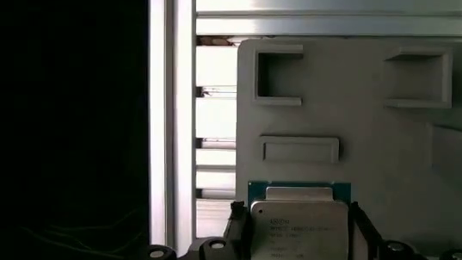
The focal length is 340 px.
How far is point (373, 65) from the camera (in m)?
0.251
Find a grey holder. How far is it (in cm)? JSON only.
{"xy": [417, 71], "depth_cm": 24.8}
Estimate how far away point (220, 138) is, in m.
0.266
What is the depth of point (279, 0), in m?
0.259
